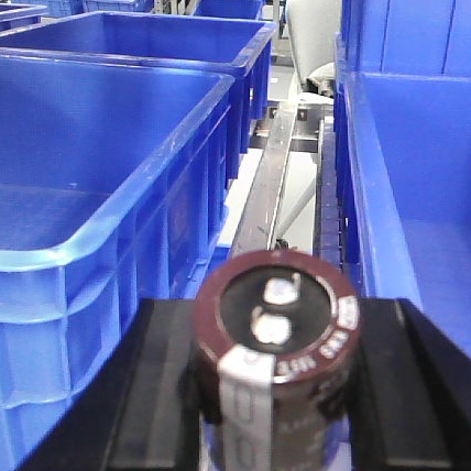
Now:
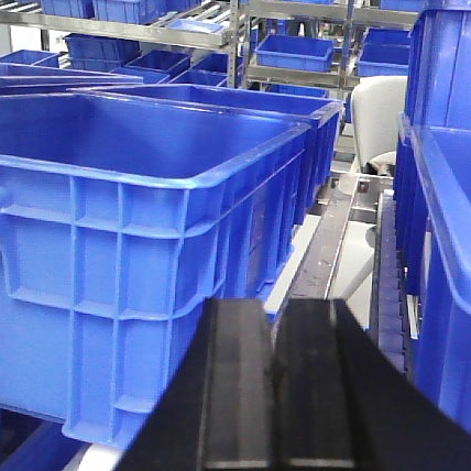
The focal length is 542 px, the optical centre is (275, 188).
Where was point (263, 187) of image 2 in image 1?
[178, 183]
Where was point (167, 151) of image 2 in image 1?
[77, 113]
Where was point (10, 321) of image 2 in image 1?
out of view
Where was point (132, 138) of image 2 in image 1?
[33, 101]
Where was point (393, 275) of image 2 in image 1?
[334, 230]
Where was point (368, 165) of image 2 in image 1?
[308, 81]
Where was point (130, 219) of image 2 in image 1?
out of view
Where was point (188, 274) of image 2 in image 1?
[85, 341]
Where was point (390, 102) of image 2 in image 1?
[328, 9]
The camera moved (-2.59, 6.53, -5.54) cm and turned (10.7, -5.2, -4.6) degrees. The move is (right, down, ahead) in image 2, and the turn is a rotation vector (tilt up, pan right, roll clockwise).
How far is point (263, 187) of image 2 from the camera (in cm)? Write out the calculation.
In image 1: (178, 183)
Lens distortion: small
With the camera's turn undone = (178, 183) rotated by (-10.7, 5.2, 4.6) degrees = (224, 279)
Shift in y = 279 - 187 = 92 px
Pixels from centre = 279 - 188 = 91 px
Depth = (focal length * move down - pixels from centre * move ahead) / shift = (542 * 6.53 - 91 * (-5.54)) / 92 = (3539.26 - (-504.14)) / 92 = 4043.4 / 92 = 44.0 cm
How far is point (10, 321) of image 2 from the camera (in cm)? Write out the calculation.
In image 1: out of view, so can't triangulate
Estimated depth: about 31.1 cm
